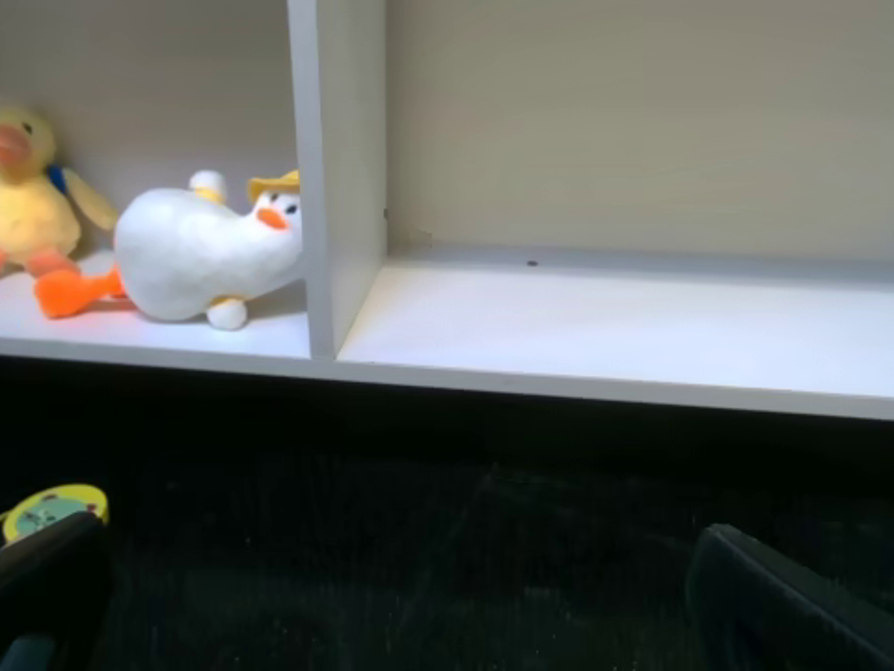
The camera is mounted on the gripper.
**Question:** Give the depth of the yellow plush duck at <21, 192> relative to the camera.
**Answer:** 0.417 m

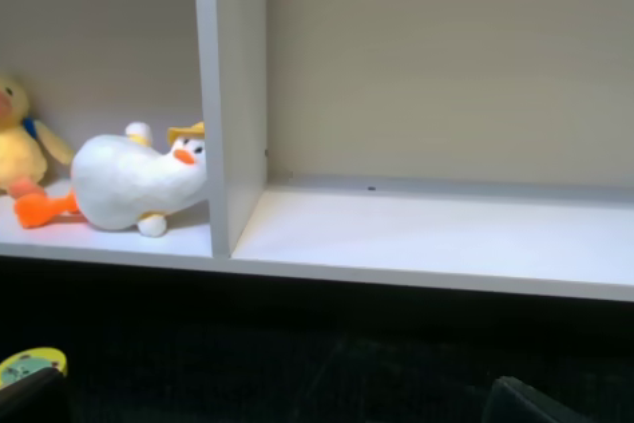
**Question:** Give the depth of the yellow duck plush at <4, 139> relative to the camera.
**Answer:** 0.417 m

